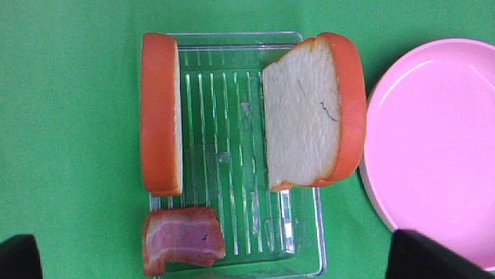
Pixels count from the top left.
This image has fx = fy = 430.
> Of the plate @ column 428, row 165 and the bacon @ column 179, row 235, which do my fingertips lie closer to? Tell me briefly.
The bacon is the nearer one.
